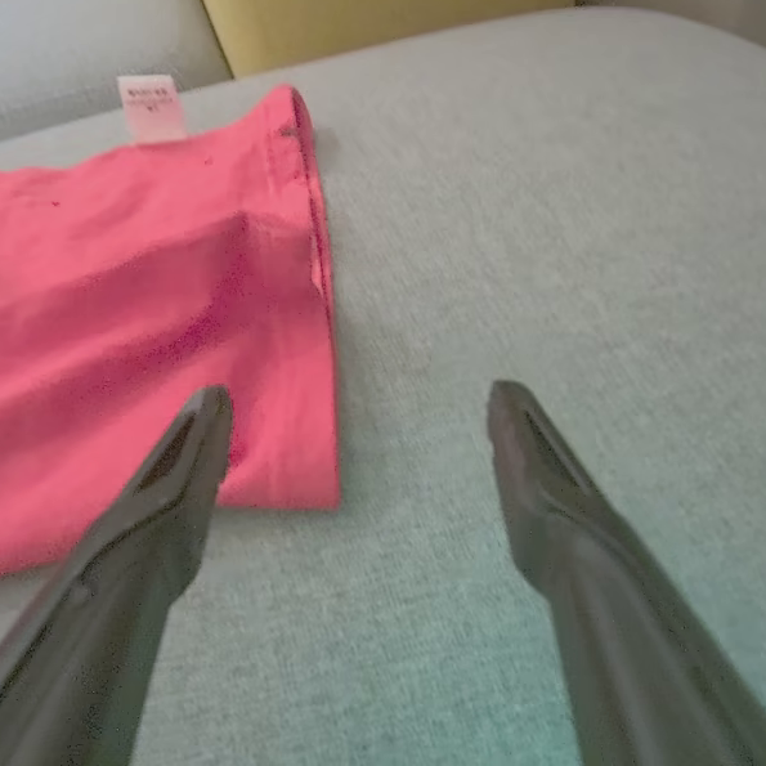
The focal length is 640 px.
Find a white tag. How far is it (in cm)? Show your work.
Position in the image: (151, 101)
Opposite edges: (147, 74), (158, 140)
Size in pixels = √((158 - 147)² + (140 - 74)²) = 67 px
Real size ≈ 2.9 cm
Distance = focal length × real size / size in pixels = 640 × 2.9 / 67 = 27.7 cm
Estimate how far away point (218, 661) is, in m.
0.147
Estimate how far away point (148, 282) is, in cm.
19.0
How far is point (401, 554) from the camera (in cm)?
15.8
